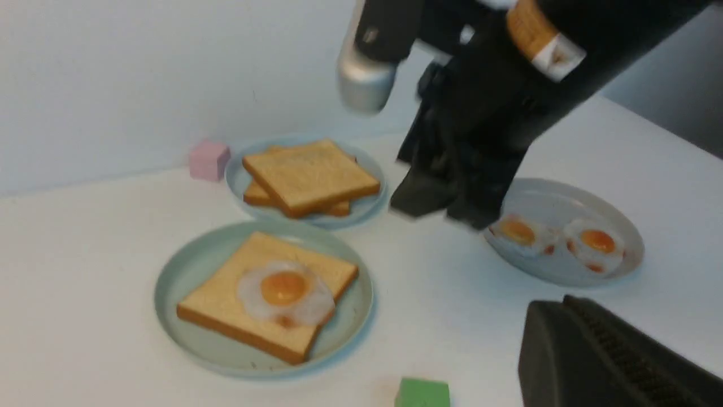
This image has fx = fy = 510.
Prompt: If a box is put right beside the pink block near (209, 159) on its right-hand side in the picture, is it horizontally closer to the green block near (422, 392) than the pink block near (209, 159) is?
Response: Yes

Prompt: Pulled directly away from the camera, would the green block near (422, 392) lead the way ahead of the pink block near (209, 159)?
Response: No

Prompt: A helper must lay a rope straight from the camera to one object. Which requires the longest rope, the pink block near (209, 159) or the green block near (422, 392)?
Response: The pink block

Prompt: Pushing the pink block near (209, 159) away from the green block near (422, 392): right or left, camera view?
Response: Left

